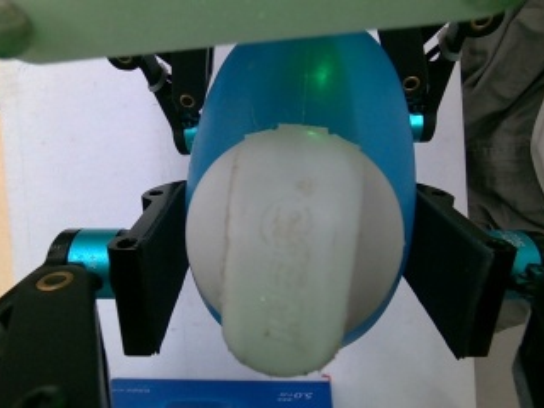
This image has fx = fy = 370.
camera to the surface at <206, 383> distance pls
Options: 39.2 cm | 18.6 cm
39.2 cm
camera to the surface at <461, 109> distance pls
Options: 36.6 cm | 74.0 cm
36.6 cm
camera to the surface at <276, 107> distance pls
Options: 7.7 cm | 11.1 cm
7.7 cm
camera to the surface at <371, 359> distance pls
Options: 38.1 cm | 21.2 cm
38.1 cm
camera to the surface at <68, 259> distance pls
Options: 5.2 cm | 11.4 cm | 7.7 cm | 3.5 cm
7.7 cm
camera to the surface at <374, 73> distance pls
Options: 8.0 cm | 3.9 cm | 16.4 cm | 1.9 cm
8.0 cm
